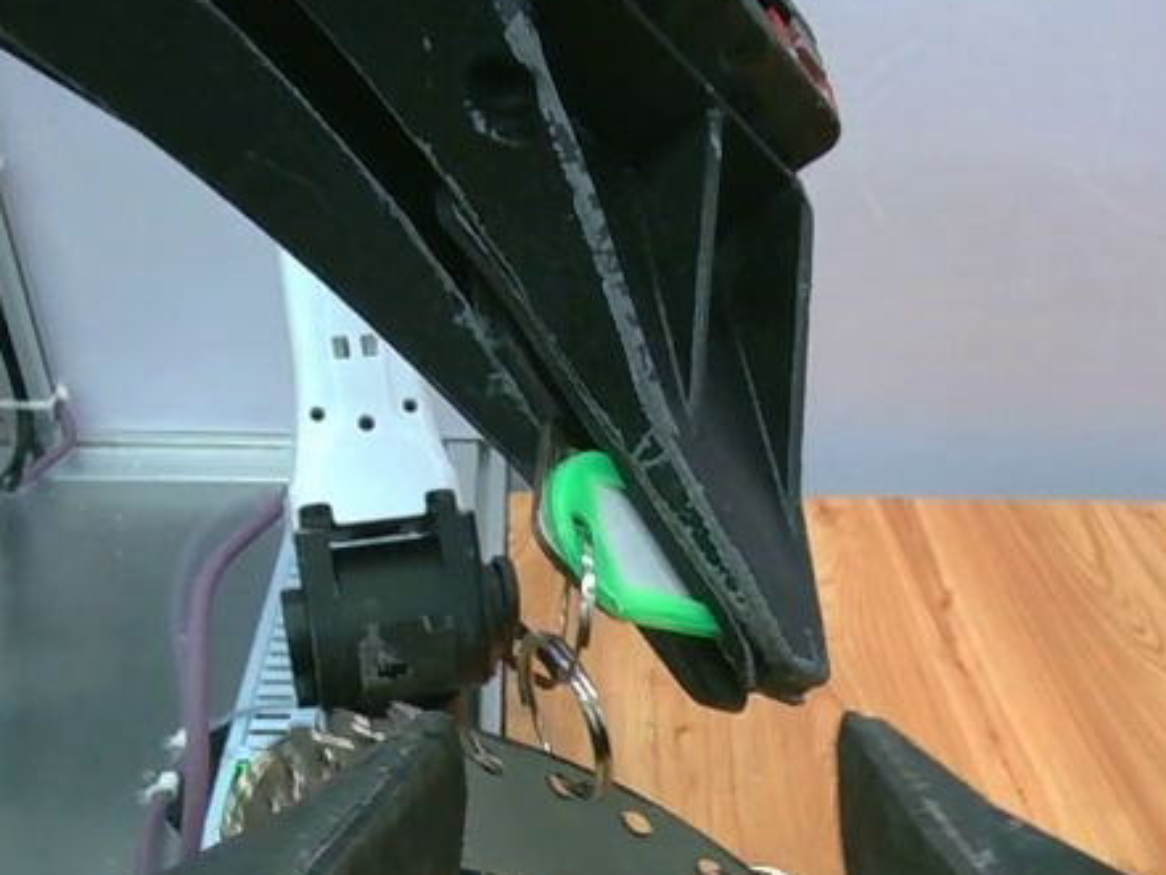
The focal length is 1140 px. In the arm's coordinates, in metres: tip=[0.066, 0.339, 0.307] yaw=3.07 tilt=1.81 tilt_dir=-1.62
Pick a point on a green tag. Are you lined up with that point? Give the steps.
Green tag: at (590, 516)
Going straight down, the gripper lands at: (607, 834)
Error right in the image ≈ -0.006 m
Error up in the image ≈ 0.008 m
Image right, in the arm's axes = (cos(yaw), sin(yaw)) = (cos(3.07), sin(3.07)) = (-0.997, 0.072)
Image up, in the arm's axes = (-sin(yaw), cos(yaw)) = (-0.072, -0.997)
Move = error right · image right + error up · image up = -0.006 · (-0.997, 0.072) + 0.008 · (-0.072, -0.997) = (0.005, -0.008) m
Goal = tip + move = (0.066, 0.339) + (0.005, -0.008) = (0.071, 0.331) m
Length of the move = √(0.005² + (-0.008)²) = 0.009 m
Lined up (within 0.02 m)? 0.009 < 0.02, so yes
